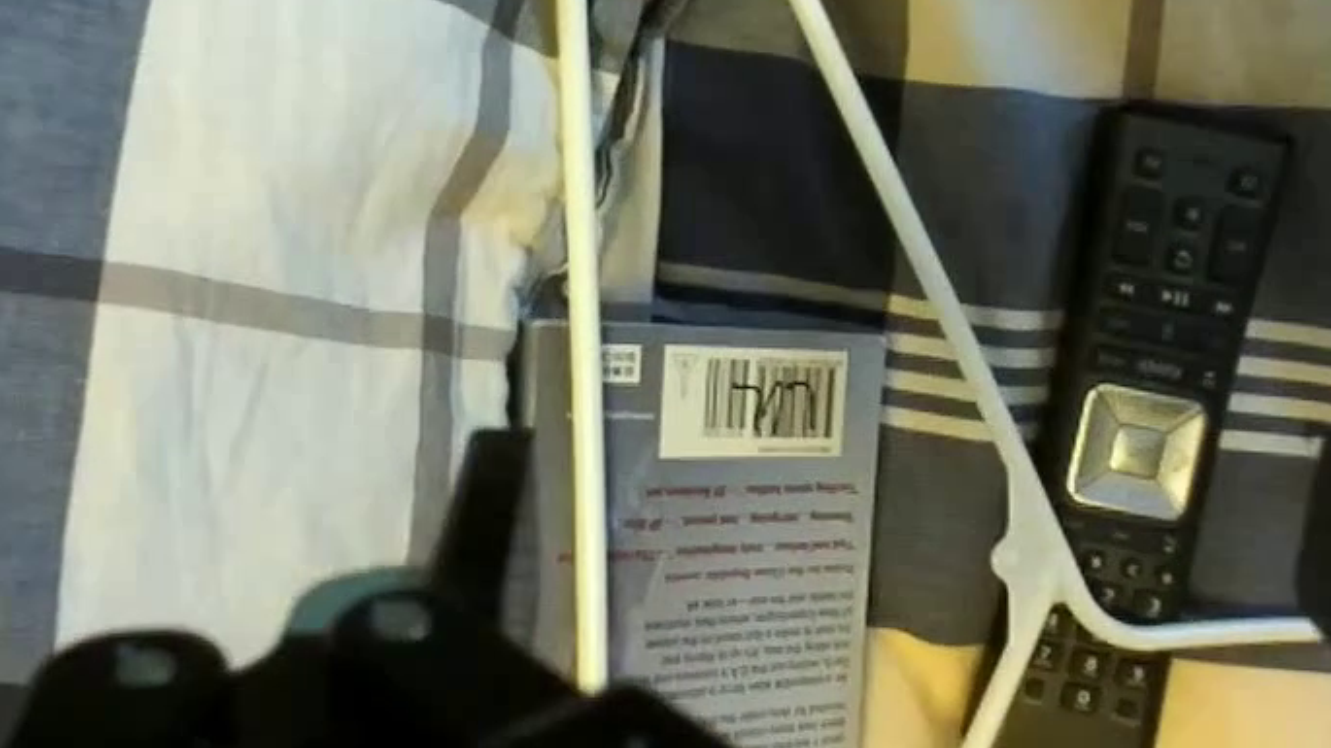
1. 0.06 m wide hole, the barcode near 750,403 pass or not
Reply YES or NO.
YES
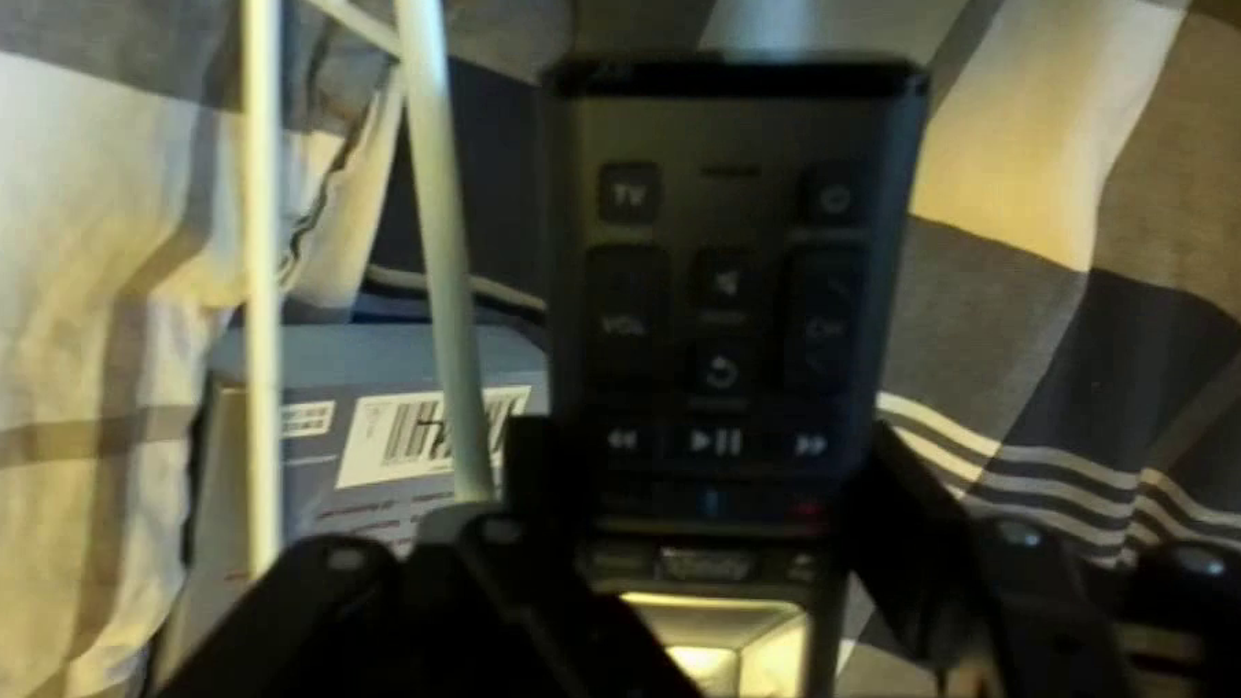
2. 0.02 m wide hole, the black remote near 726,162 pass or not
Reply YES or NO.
NO
